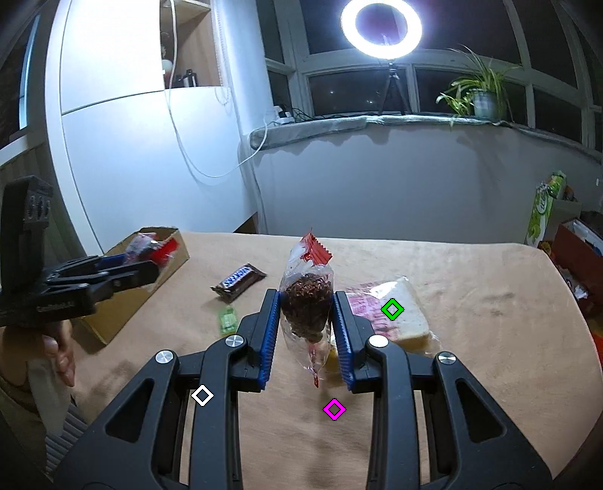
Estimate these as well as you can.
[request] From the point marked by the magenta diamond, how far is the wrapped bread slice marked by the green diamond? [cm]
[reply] 10.8
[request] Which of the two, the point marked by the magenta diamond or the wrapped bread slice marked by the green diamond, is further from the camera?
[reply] wrapped bread slice marked by the green diamond
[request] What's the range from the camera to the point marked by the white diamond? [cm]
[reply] 5.0
